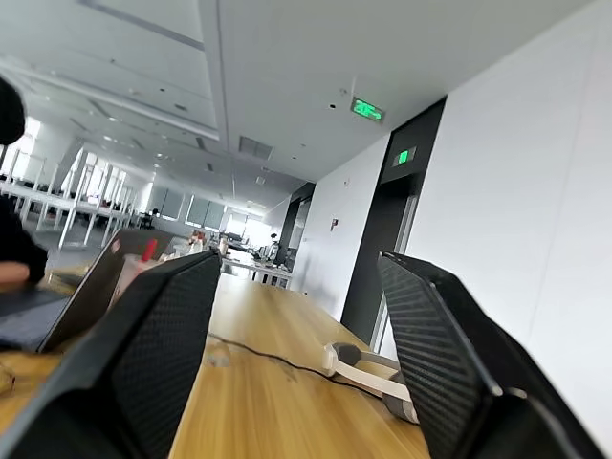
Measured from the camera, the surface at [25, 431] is 39 mm away.
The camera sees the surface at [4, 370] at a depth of 387 mm.
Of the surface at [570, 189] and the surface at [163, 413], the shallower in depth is the surface at [163, 413].
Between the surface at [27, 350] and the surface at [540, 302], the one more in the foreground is the surface at [27, 350].
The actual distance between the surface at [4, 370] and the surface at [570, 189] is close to 1621 mm.
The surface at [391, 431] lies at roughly 520 mm from the camera.
